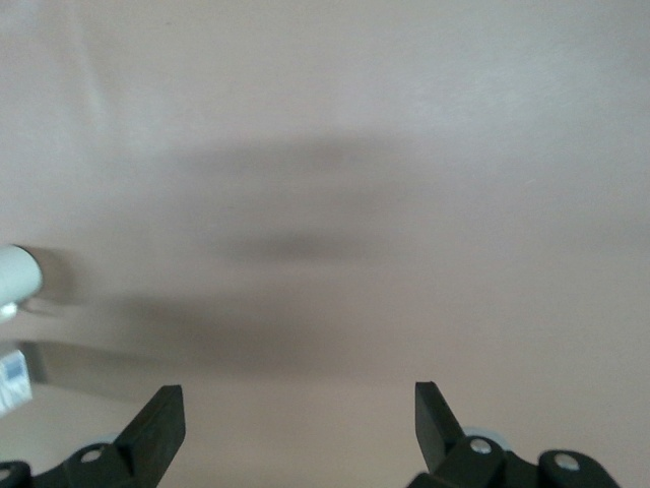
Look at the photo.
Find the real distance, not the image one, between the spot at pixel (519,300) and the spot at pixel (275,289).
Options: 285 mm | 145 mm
285 mm
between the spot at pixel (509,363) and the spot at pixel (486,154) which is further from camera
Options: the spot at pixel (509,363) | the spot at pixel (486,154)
the spot at pixel (509,363)
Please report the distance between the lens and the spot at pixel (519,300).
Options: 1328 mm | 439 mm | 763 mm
439 mm
